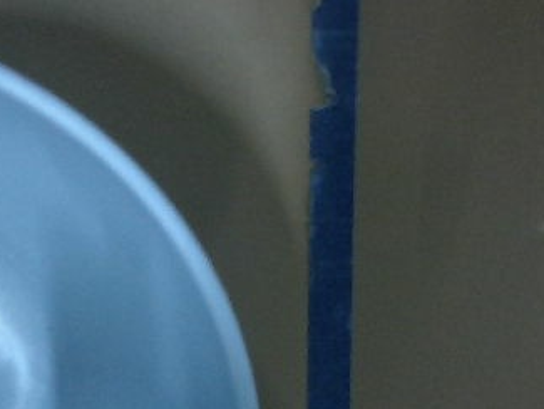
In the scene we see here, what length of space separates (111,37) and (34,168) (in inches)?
1.51

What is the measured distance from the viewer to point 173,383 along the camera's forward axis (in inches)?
5.85

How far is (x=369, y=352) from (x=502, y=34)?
7.6 cm

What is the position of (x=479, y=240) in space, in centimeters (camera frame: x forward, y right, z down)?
(17.8, 4.6, 0.8)

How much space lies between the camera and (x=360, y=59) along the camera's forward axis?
16.9 centimetres

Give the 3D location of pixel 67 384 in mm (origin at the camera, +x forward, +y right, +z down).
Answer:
(164, -44, 39)

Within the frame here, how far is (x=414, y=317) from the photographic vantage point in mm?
179

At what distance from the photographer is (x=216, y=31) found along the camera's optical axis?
0.164 m

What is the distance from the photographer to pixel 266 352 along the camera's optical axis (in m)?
0.177

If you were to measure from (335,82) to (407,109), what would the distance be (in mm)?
17

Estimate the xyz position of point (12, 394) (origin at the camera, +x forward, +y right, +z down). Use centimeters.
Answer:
(16.6, -5.7, 4.2)

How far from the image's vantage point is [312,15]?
0.545 ft

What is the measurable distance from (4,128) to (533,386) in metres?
0.132

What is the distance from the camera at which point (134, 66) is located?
6.43 inches

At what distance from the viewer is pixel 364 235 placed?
17.5 centimetres

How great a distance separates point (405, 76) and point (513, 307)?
5.8cm

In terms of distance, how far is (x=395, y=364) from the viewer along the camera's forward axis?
0.181 m

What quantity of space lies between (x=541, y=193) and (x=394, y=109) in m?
0.039

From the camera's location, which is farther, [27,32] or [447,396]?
[447,396]

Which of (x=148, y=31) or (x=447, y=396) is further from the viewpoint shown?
(x=447, y=396)
